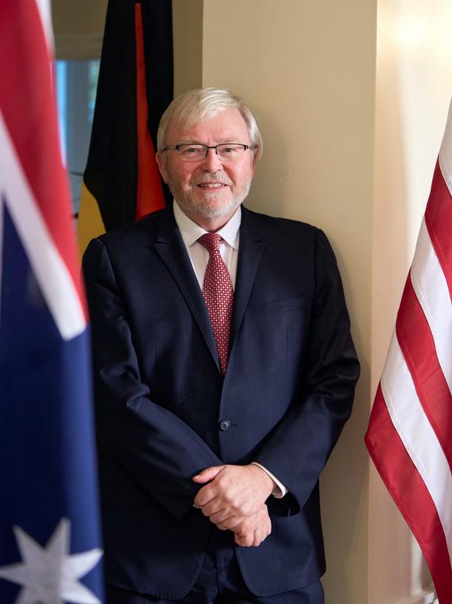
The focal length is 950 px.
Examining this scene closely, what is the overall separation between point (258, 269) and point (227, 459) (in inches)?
19.3

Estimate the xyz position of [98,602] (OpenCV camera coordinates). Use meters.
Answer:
(-0.13, 0.30, 0.93)

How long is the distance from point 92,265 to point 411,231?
2.96 ft

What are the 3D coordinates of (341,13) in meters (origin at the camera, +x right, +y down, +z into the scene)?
(0.31, -0.77, 2.54)

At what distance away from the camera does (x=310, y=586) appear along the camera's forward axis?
229 centimetres

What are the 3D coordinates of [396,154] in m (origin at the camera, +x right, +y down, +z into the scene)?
(0.46, -0.40, 2.56)

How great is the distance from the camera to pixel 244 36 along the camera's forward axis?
269cm

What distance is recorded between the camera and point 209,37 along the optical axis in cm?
275

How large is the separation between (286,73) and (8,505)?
75.6 inches

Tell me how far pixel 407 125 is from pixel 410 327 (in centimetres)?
60

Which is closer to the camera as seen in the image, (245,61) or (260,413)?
(260,413)

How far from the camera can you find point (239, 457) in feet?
7.35

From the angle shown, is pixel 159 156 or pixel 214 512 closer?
pixel 214 512

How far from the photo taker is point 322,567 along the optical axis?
7.75 ft

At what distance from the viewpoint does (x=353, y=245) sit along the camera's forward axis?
2506 mm

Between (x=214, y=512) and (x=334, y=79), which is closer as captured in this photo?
(x=214, y=512)

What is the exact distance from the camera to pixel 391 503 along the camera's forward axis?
2.57 m

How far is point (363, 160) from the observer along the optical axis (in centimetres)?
249

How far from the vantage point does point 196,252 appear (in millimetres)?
2401

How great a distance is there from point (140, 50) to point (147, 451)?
1444mm

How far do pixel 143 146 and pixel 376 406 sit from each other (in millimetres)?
1179
